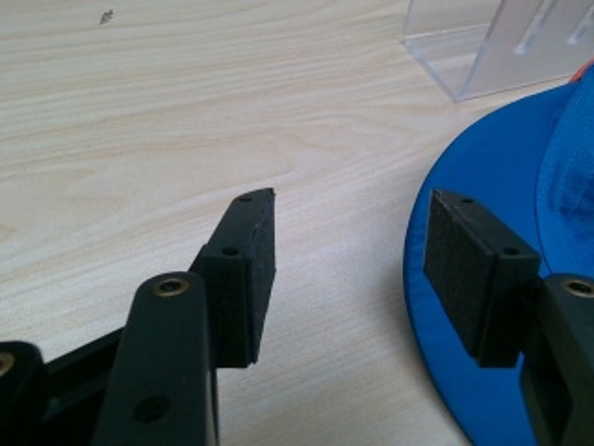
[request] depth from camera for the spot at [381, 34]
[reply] roughly 26.0 centimetres
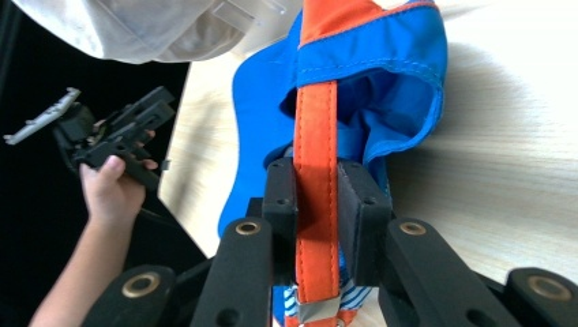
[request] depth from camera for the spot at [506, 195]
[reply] roughly 11.8 centimetres
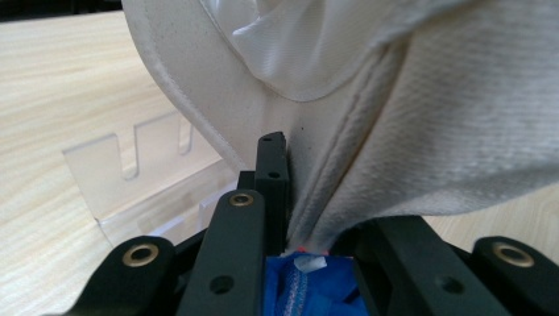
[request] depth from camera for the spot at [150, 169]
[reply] roughly 18.8 centimetres
